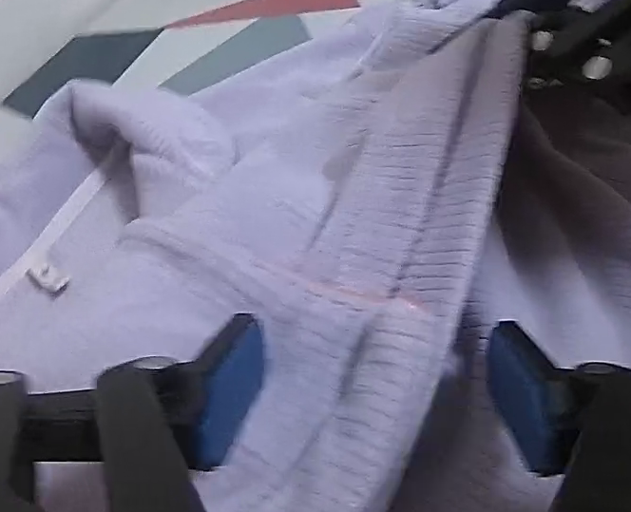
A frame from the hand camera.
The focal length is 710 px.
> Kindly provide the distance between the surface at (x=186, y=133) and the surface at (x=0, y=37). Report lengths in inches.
7.6 in
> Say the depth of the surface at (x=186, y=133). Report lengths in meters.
0.328 m
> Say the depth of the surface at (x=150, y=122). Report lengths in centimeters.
32.2 cm
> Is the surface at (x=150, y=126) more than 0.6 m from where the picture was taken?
no
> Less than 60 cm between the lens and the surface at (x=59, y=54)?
yes
